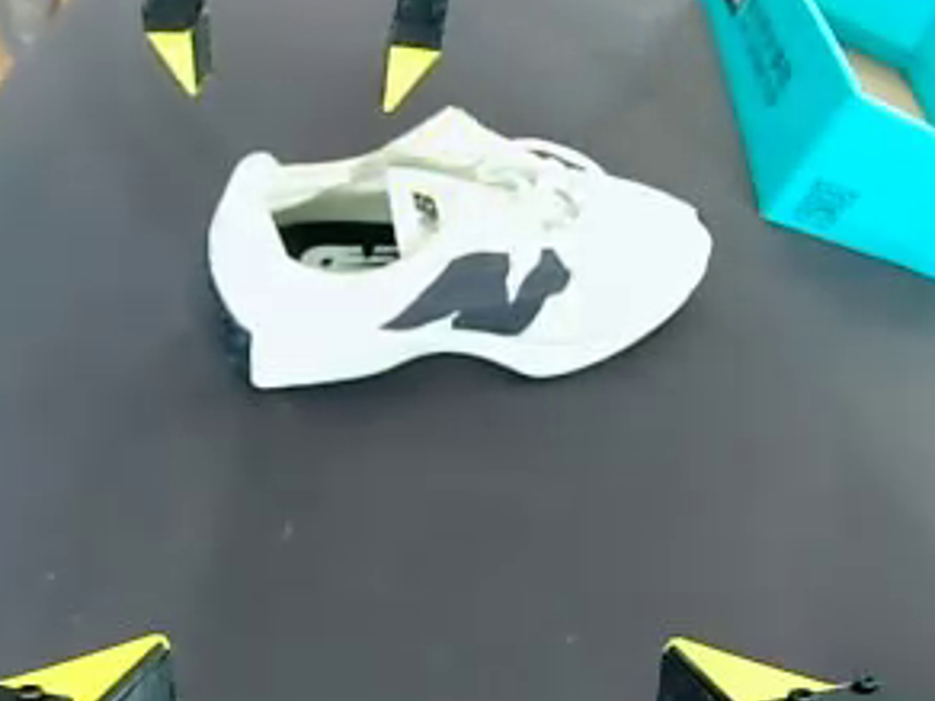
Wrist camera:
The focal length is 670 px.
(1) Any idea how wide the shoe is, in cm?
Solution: About 12.9 centimetres.
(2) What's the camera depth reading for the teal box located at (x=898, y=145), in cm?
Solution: 35.4 centimetres, roughly.
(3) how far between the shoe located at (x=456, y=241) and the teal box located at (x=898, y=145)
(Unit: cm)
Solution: It comes to 33.5 centimetres.
